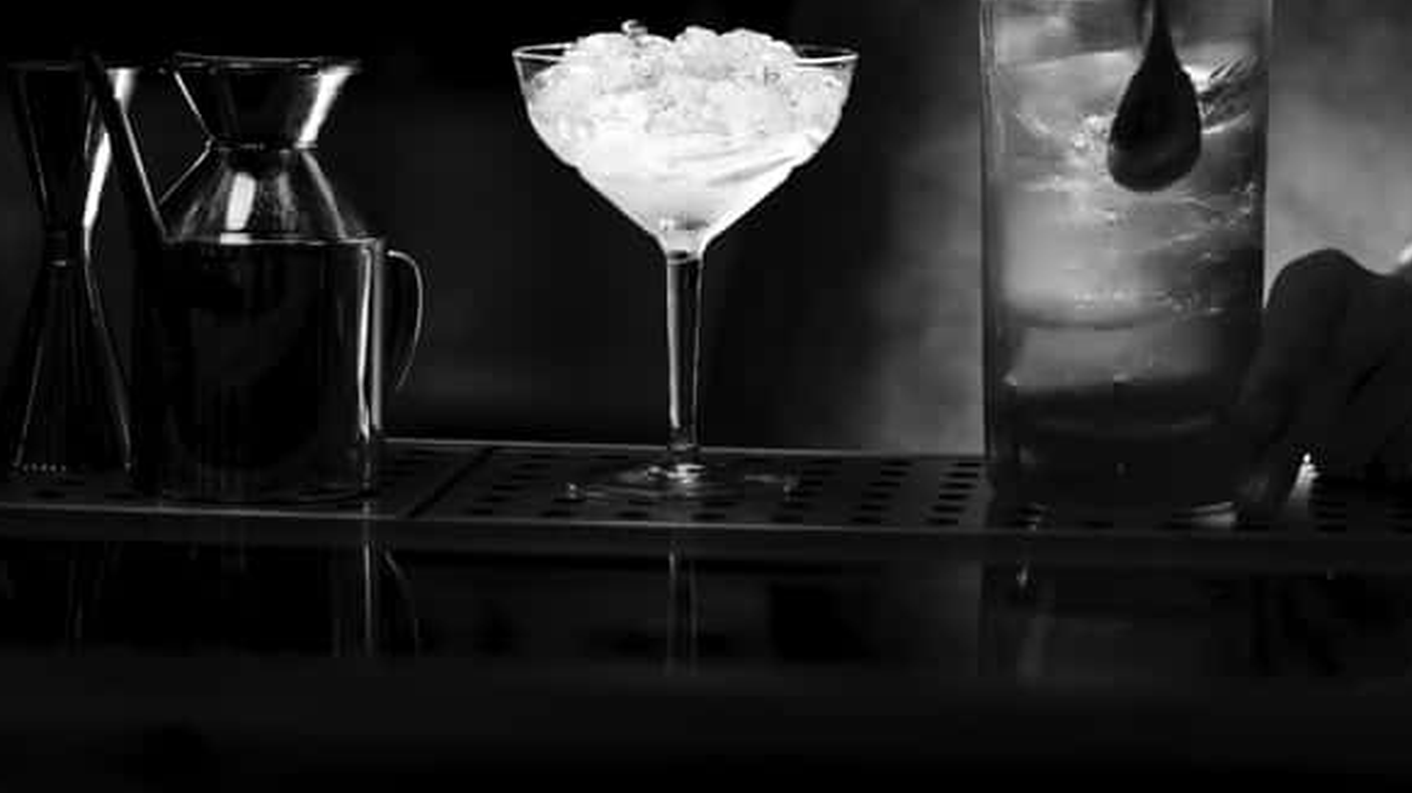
3D dist the point at [1085, 115] to the coupe glass at [685, 175]:
13 cm
depth at the perforated drip tray:
151 cm
the coupe glass camera depth:
151 cm
the point at [1054, 69] distance to camera:
145 cm
distance from camera to the point at [1270, 478]:
149 cm
the point at [1085, 115] observed depth:
145 cm
estimated depth of the point at [1071, 185]:
145 cm
